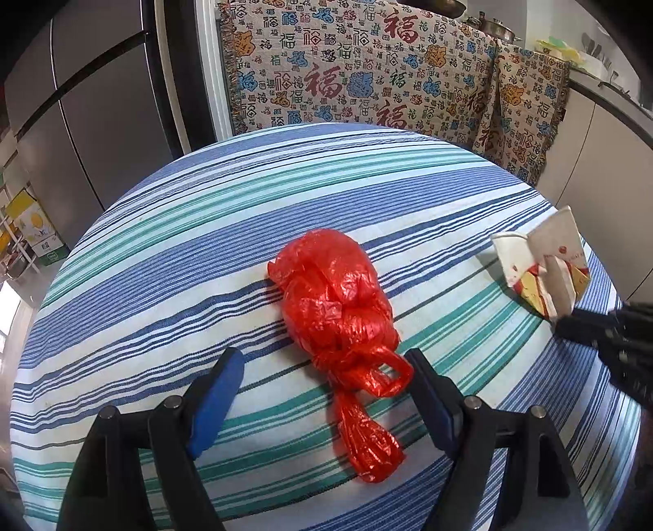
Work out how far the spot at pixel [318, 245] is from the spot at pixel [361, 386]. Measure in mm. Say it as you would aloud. sixty-eight millimetres
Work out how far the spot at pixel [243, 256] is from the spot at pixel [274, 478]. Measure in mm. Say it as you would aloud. one hundred twenty-five millimetres
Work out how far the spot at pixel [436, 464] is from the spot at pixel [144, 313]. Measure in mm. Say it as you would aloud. one hundred seventy-four millimetres
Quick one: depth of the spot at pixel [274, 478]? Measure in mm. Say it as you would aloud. seventy-six millimetres
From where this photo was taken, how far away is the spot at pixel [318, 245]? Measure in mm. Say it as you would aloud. one hundred twenty-two millimetres
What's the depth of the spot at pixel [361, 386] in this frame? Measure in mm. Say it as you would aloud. eighty-eight millimetres
